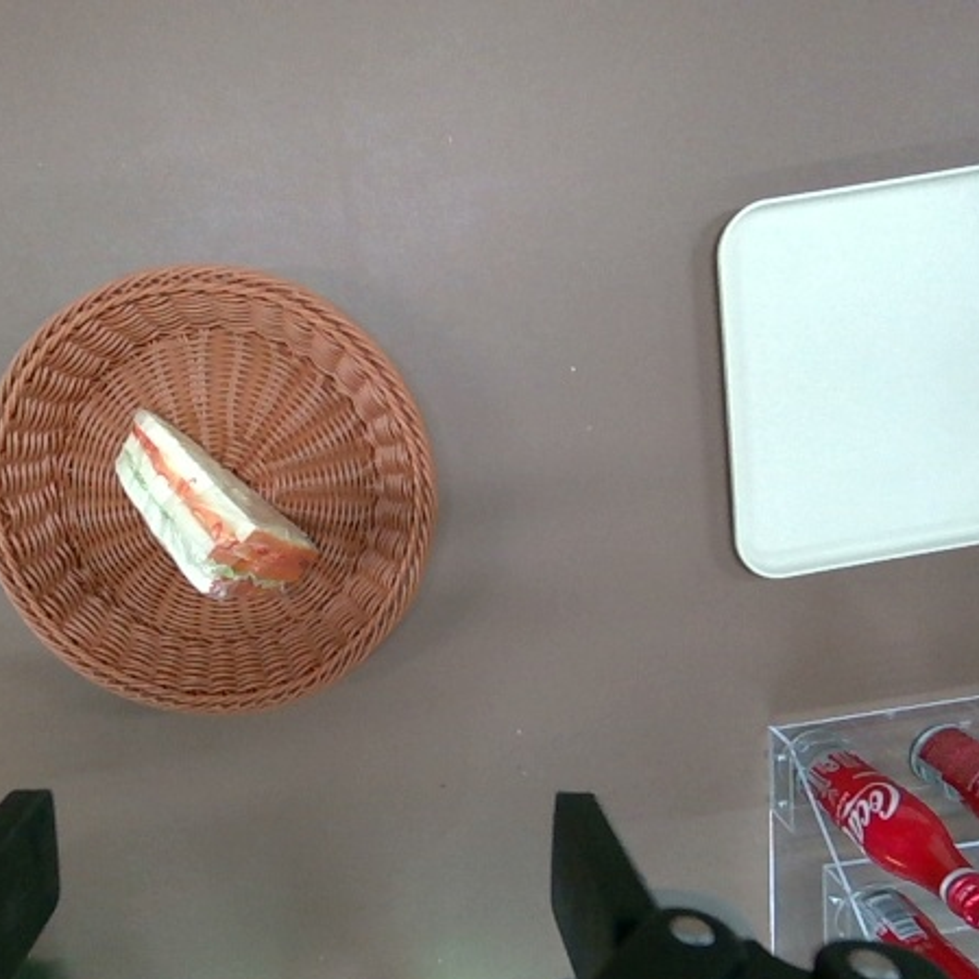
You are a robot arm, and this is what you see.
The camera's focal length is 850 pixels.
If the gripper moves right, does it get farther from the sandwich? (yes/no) Yes.
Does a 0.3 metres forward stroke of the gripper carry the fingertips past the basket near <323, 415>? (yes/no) No.
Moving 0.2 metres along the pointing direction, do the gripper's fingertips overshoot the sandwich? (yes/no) No.
